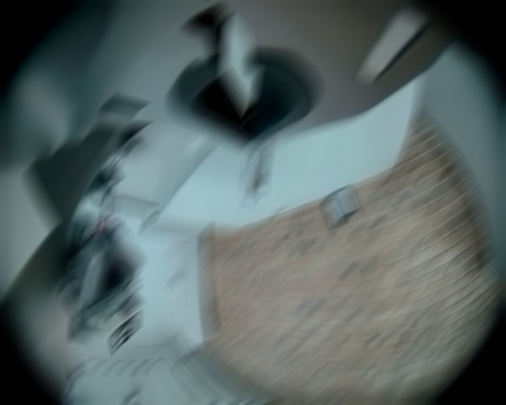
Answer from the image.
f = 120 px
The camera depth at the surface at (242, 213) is 680 mm.
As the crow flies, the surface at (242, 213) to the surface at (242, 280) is 614 mm.
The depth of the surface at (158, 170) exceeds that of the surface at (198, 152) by 164 mm.
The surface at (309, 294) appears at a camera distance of 540 mm.
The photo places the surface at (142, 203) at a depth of 1770 mm.
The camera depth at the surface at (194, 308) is 925 mm.
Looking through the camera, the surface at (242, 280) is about 885 mm away.
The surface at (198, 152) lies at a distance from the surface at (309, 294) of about 1367 mm.
